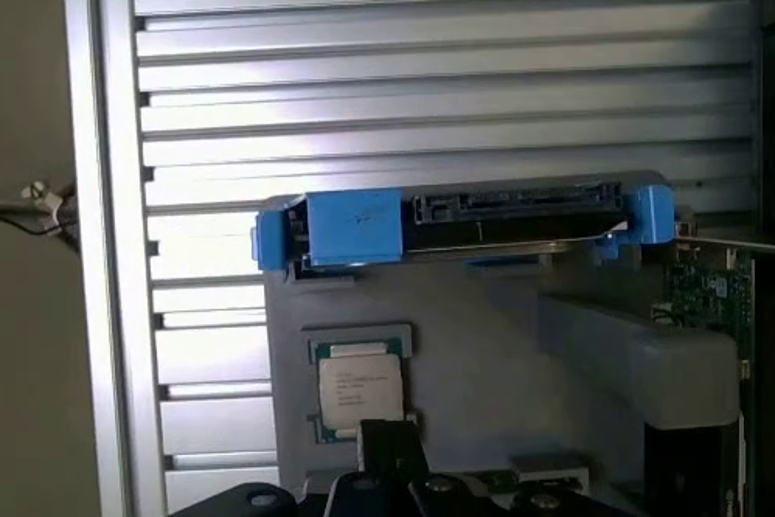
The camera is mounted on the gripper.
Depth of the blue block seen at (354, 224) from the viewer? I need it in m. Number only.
0.167
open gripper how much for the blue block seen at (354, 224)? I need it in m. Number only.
0.025
